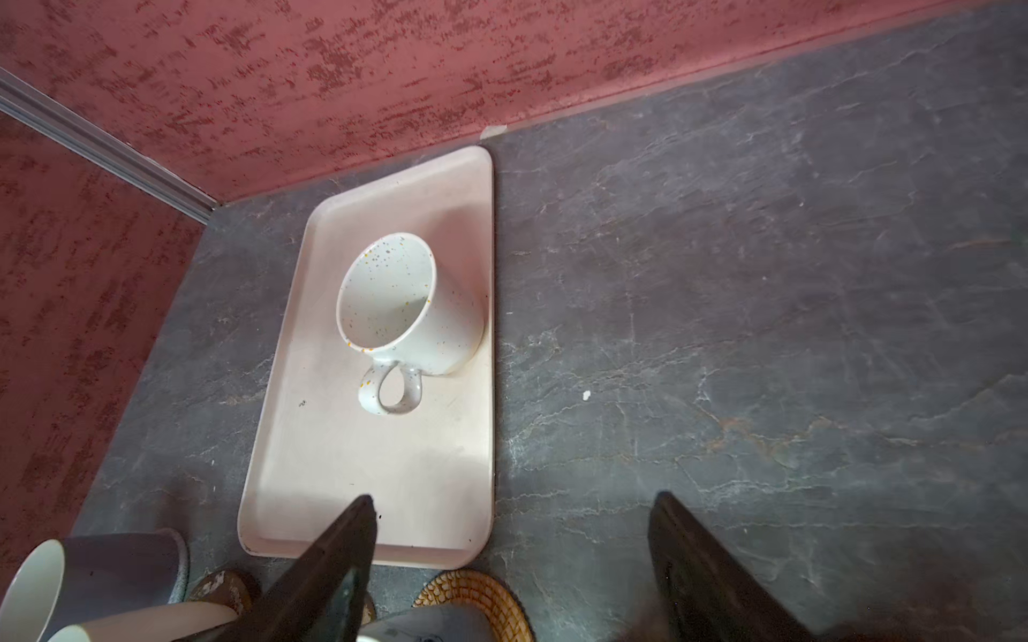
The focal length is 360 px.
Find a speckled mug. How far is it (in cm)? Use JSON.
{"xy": [401, 304], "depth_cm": 32.7}
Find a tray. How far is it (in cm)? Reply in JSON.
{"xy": [330, 453], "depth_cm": 34.8}
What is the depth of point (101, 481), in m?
0.476
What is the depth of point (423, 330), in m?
0.250
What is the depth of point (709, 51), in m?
0.347
